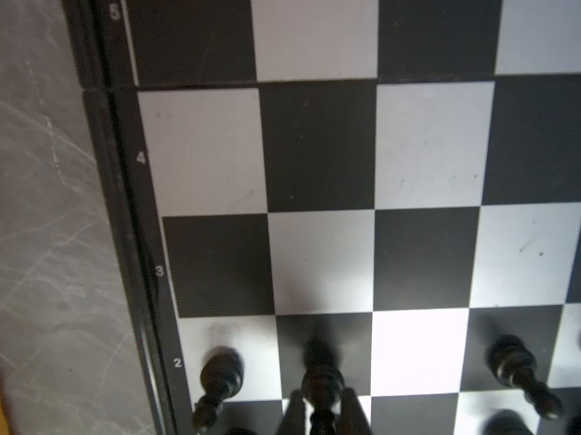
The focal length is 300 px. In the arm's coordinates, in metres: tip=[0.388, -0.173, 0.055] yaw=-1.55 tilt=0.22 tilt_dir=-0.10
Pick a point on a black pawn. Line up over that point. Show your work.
Black pawn: at (322, 384)
Spot straight below the gripper: (321, 394)
Error right in the picture ≈ 0.000 m
Error up in the picture ≈ 0.001 m
Picture right, in the arm's axes = (cos(yaw), sin(yaw)) = (cos(-1.55), sin(-1.55)) = (0.021, -1.000)
Picture up, in the arm's axes = (-sin(yaw), cos(yaw)) = (1.000, 0.021)
Move = error right × picture right + error up × picture up = 0.000 × (0.021, -1.000) + 0.001 × (1.000, 0.021) = (0.001, 0.000) m
Goal = tip + move = (0.388, -0.173) + (0.001, 0.000) = (0.389, -0.173) m
Length of the move = √(0.001² + 0.000²) = 0.001 m
Lined up to begin with (within 0.02 m)? 0.001 < 0.02, so yes
